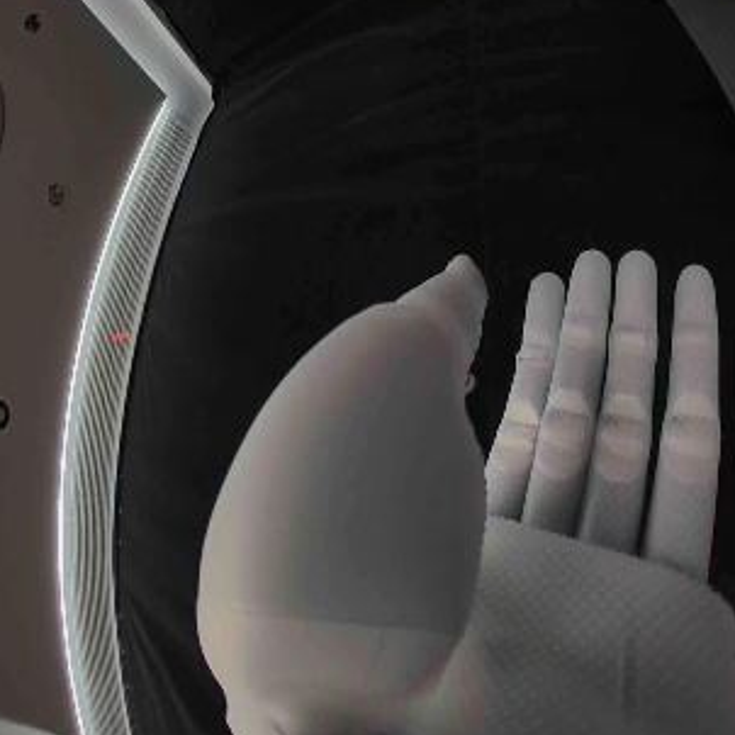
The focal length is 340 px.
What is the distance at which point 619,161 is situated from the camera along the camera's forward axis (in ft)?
1.56

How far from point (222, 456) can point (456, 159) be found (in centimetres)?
78.9

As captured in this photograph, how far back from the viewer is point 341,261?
0.74 metres

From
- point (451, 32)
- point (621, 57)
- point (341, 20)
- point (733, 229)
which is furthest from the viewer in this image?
point (341, 20)

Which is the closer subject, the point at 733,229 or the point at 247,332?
the point at 733,229

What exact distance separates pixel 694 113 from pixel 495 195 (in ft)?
1.71

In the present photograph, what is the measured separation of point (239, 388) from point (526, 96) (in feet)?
2.94

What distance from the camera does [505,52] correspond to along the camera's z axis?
0.66m

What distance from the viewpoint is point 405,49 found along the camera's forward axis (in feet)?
2.76

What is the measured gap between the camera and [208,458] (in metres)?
0.82

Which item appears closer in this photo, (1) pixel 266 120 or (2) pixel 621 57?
(2) pixel 621 57

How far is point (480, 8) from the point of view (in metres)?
0.74

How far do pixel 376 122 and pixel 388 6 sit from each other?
0.55 meters

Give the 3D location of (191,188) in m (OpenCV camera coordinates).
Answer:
(-0.777, -0.589, 1.267)

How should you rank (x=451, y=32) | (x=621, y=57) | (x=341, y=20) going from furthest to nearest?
(x=341, y=20)
(x=451, y=32)
(x=621, y=57)

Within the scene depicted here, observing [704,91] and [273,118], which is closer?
[704,91]

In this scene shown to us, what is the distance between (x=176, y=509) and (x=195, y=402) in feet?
0.82

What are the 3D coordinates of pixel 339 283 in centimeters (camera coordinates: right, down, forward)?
(-6.4, -14.8, 72.8)

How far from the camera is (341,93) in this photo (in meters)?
0.92

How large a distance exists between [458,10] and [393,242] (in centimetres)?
72.5

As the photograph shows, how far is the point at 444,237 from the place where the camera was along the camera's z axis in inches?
24.61

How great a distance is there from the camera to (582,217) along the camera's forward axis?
1.628ft

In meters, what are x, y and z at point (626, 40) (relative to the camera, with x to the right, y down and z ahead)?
(0.619, -0.695, 0.502)
